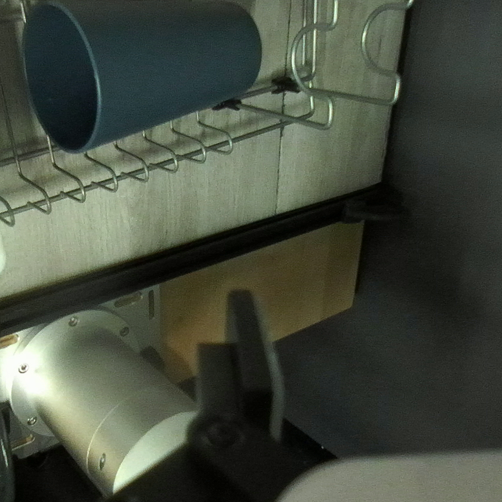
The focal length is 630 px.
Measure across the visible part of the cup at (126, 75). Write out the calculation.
Actual size ≈ 15.8 cm
Edge pixels: (25, 75), (257, 75)
Apparent size = 257 - 25 = 232 px
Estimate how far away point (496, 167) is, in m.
0.633
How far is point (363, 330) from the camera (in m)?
0.819
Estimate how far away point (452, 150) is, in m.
0.662
